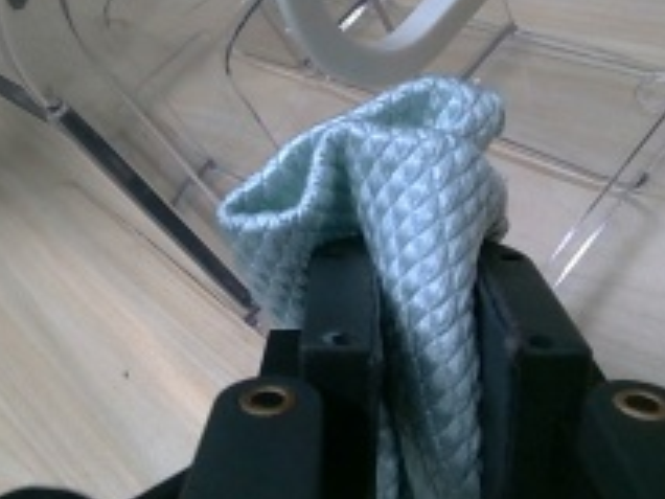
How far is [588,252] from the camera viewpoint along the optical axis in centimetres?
18.6

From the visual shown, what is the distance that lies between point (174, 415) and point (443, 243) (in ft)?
0.49

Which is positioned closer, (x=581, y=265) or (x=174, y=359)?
(x=581, y=265)

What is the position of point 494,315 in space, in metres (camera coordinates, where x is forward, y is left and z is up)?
(0.081, -0.019, -0.008)

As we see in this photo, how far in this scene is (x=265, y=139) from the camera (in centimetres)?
28.0

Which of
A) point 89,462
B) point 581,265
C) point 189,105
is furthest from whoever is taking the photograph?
point 189,105

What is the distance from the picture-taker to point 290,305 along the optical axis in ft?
0.35

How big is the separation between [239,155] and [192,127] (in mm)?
42

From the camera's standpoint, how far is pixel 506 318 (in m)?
0.08

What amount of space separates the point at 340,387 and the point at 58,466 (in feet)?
0.59

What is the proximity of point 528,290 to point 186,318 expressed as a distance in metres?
0.17

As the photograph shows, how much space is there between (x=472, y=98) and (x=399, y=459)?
5.5 cm

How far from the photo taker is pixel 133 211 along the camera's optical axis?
11.37 inches

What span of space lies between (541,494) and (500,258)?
32mm

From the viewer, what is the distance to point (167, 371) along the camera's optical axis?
22.6 centimetres

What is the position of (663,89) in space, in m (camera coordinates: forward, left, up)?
(0.209, -0.103, 0.050)

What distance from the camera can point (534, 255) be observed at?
19.2 centimetres

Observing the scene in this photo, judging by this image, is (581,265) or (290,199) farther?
(581,265)

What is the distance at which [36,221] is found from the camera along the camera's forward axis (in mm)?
317

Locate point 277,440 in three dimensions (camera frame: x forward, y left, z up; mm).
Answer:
(62, 5, -17)

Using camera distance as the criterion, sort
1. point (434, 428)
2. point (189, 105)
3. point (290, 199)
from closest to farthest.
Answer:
point (434, 428), point (290, 199), point (189, 105)

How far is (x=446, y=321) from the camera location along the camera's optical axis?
86 millimetres

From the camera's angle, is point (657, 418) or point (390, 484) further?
point (390, 484)
